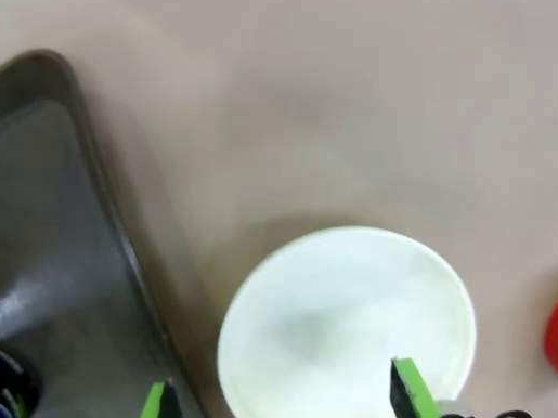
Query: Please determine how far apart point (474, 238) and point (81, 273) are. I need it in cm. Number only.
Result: 21.1
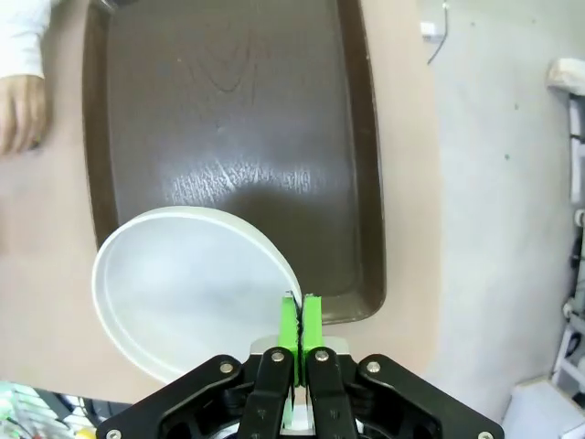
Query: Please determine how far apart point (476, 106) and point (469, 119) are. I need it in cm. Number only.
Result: 7.6
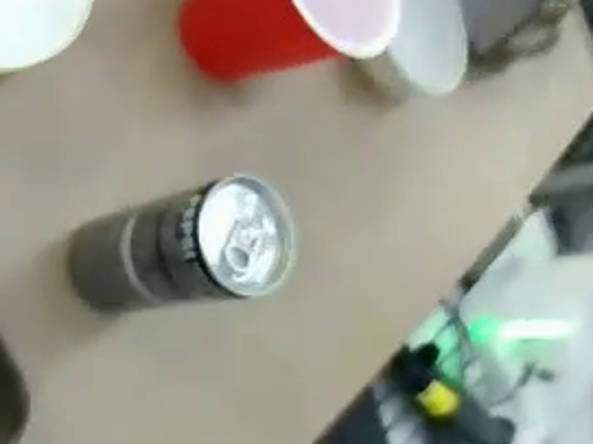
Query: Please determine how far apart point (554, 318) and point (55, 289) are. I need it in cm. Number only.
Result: 66.5
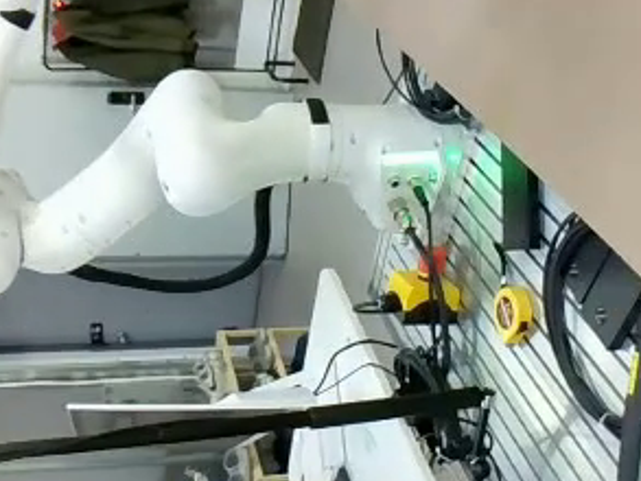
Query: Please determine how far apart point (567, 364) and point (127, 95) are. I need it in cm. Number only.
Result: 372.7
